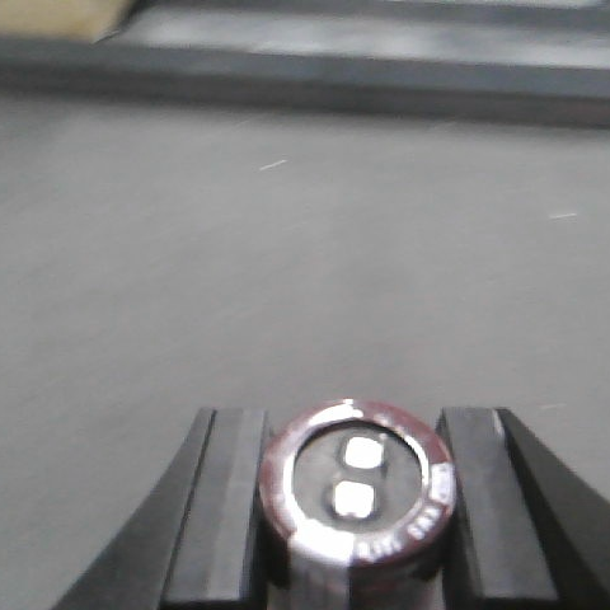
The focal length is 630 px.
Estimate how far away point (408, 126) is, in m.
0.768
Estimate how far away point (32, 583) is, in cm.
37.4
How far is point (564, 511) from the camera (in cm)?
7.9
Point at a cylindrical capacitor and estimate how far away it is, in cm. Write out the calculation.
Pixel: (357, 475)
Edge pixels: (262, 504), (454, 504)
Span in pixels = 454 - 262 = 192 px
Actual span ≈ 2.7 cm
Depth = focal length * actual span / span in pixels = 630 * 2.7 / 192 = 8.9 cm
